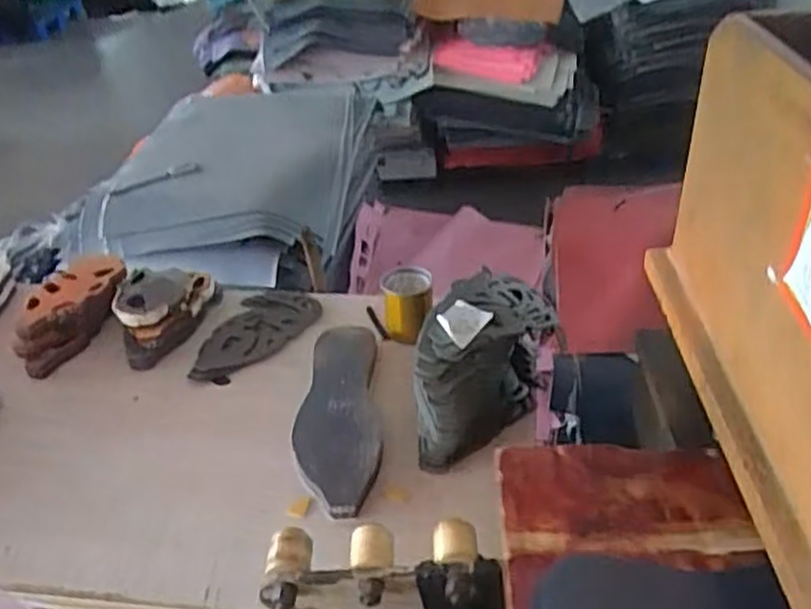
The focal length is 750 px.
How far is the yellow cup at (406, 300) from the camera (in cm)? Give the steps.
Endpoints: (407, 266), (407, 344)
Real size ≈ 11.4 cm
Size in the image = 344 − 266 = 78 px
Distance from the camera = focal length × real size ÷ size in the image = 750 × 11.4 ÷ 78 = 109.6 cm
